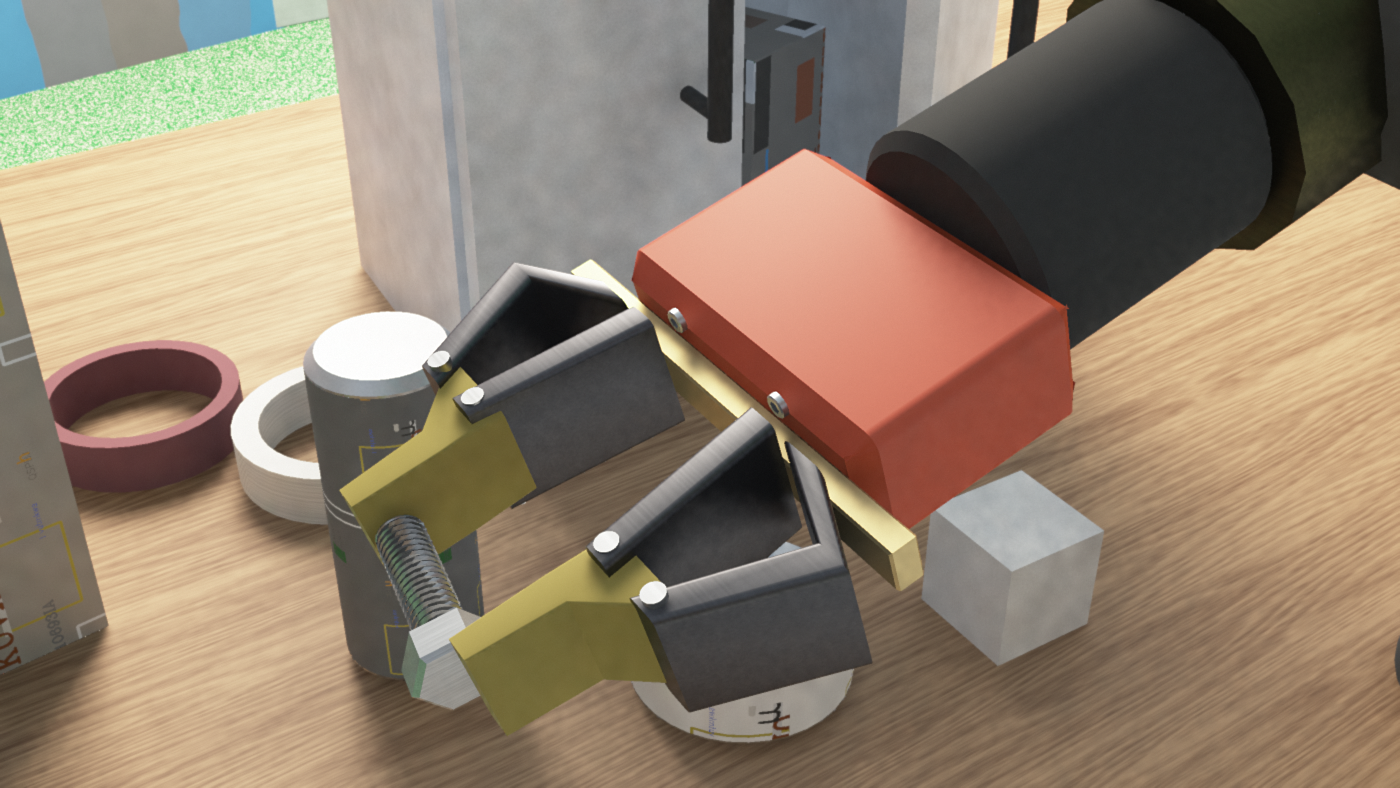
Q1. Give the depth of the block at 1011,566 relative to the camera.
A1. ~56.6 cm

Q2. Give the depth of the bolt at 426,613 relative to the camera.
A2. ~27.2 cm

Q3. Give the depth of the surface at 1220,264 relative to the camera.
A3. ~86.5 cm

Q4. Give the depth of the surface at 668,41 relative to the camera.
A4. ~67.5 cm

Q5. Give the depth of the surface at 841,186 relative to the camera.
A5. ~31.5 cm

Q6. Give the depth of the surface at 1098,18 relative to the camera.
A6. ~31.3 cm

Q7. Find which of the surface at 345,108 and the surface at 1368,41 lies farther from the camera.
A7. the surface at 345,108

